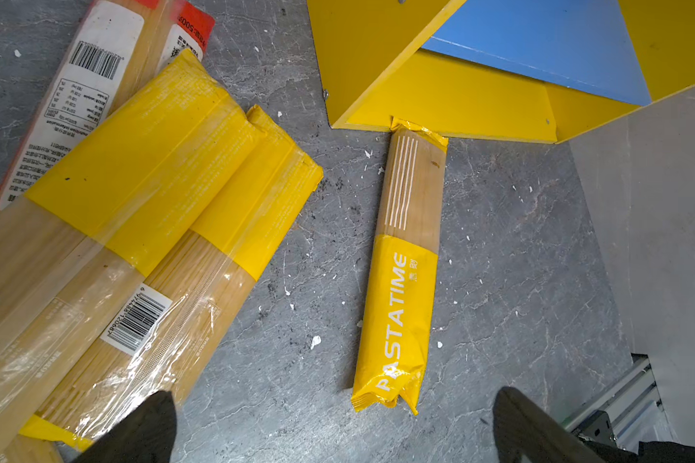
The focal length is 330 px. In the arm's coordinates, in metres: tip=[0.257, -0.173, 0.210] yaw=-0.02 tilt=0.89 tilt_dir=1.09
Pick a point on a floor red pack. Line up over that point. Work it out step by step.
Floor red pack: at (112, 64)
Spot straight below the gripper: (214, 363)
Gap right in the picture: about -0.099 m
Gap up in the picture: about 0.201 m
Picture right, in the arm's axes = (cos(yaw), sin(yaw)) = (cos(-0.02), sin(-0.02)) = (1.000, -0.020)
Picture up, in the arm's axes = (-sin(yaw), cos(yaw)) = (0.020, 1.000)
Move = gap right * picture right + gap up * picture up = -0.099 * (1.000, -0.020) + 0.201 * (0.020, 1.000) = (-0.095, 0.203) m
Target = tip + move = (0.257, -0.173) + (-0.095, 0.203) = (0.162, 0.030) m
Length of the move = sqrt((-0.095)^2 + 0.203^2) = 0.224 m
Lined up already (within 0.02 m)? 0.224 >= 0.02, so no
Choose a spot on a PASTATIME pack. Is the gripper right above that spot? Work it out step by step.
PASTATIME pack: at (405, 271)
Spot straight below the gripper: (214, 363)
Gap right in the picture: about 0.177 m
Gap up in the picture: about 0.078 m
Picture right, in the arm's axes = (cos(yaw), sin(yaw)) = (cos(-0.02), sin(-0.02)) = (1.000, -0.020)
Picture up, in the arm's axes = (-sin(yaw), cos(yaw)) = (0.020, 1.000)
Move = gap right * picture right + gap up * picture up = 0.177 * (1.000, -0.020) + 0.078 * (0.020, 1.000) = (0.179, 0.074) m
Target = tip + move = (0.257, -0.173) + (0.179, 0.074) = (0.436, -0.099) m
Length of the move = sqrt(0.179^2 + 0.074^2) = 0.194 m
Lined up (within 0.02 m)? 0.194 >= 0.02, so no
